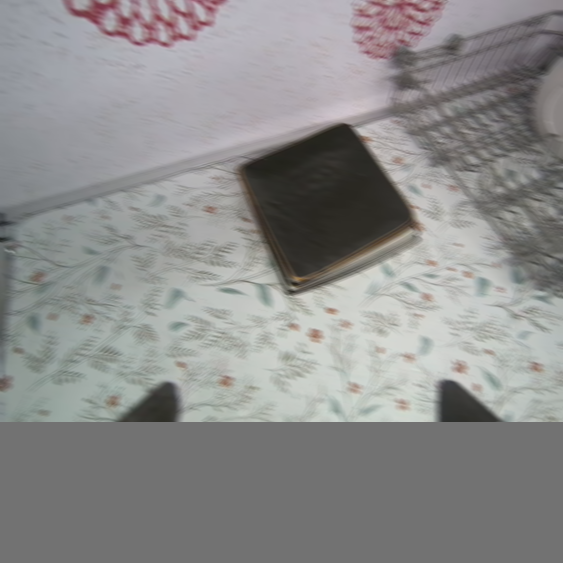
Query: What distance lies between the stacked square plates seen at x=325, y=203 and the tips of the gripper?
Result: 33.1 centimetres
